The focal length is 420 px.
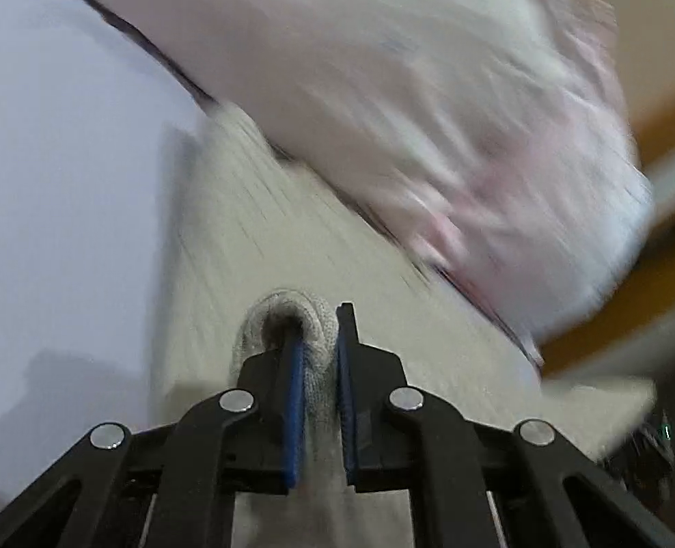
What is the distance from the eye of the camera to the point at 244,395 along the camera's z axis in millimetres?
83

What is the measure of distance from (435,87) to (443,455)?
316 mm

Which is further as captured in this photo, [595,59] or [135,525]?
[595,59]

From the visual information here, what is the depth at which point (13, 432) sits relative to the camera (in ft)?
0.34

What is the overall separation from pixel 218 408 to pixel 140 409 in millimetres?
89

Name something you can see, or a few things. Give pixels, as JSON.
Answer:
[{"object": "cream cable-knit sweater", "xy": [324, 246]}]

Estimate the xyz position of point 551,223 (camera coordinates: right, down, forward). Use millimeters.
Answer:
(286, -59, 507)

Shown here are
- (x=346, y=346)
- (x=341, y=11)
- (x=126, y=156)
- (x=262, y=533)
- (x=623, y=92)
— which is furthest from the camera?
(x=623, y=92)

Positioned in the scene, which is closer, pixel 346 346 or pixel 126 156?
pixel 346 346

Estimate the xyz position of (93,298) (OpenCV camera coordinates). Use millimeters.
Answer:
(-97, 13, 148)

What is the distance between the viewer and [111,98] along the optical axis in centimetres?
19.9

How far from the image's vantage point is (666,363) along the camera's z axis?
1.92m

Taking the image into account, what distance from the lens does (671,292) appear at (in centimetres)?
147.9

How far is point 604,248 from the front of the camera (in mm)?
571

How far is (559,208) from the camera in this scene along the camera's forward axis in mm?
499

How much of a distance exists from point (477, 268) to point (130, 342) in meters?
0.48

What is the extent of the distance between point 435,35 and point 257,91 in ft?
0.47

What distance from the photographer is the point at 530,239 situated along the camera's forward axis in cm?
51.4
